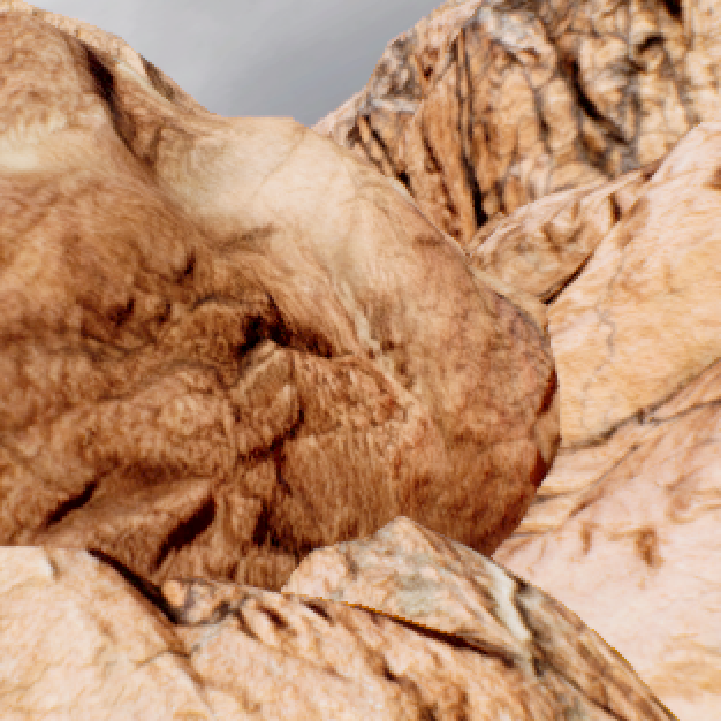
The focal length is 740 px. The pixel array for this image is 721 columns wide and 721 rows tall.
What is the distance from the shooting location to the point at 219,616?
6835mm

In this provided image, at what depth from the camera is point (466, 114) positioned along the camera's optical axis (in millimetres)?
31591

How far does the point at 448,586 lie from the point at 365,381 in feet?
8.62

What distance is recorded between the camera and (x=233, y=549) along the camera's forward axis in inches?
317

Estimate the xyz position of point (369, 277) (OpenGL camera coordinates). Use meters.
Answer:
(0.07, 1.20, -10.35)

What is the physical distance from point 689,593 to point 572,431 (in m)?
4.61

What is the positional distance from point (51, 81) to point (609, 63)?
2120 centimetres

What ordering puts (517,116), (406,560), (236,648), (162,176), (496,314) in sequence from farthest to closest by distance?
(517,116)
(496,314)
(162,176)
(406,560)
(236,648)

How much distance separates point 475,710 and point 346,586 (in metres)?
2.29

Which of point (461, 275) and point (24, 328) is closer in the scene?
point (24, 328)

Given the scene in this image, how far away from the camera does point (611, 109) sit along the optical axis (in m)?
25.2

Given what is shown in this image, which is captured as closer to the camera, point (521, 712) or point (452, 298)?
point (521, 712)

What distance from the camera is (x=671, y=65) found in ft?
80.3

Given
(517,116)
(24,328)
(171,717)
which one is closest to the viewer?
(171,717)

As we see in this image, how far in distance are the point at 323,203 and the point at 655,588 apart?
642 cm

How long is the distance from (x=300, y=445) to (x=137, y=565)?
229cm

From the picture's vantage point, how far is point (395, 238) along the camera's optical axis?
11.0m

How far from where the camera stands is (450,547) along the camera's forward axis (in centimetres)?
932

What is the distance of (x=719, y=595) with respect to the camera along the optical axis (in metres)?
8.82

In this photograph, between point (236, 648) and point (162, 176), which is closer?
point (236, 648)

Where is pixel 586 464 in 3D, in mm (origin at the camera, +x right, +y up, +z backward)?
(3585, -1610, -12792)

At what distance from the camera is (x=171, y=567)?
7547 millimetres

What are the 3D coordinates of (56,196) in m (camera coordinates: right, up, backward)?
(-3.57, 1.92, -8.09)
